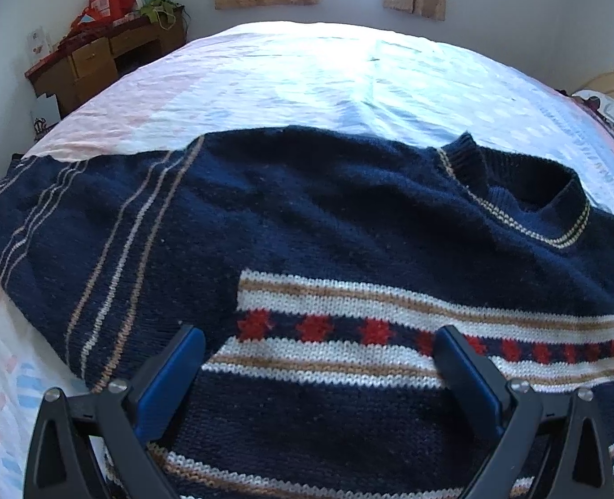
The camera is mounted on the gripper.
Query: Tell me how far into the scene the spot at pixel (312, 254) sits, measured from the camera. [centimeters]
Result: The camera is 12.5 centimeters from the spot at pixel (312, 254).
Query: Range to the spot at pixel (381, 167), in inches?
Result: It's 6.3 inches away.
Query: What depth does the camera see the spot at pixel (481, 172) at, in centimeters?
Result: About 15.9 centimeters.
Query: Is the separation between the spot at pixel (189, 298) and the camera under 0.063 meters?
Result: No.
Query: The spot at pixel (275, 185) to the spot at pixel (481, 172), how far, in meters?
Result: I'd say 0.141 meters.
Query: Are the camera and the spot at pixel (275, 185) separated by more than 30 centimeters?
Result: No.
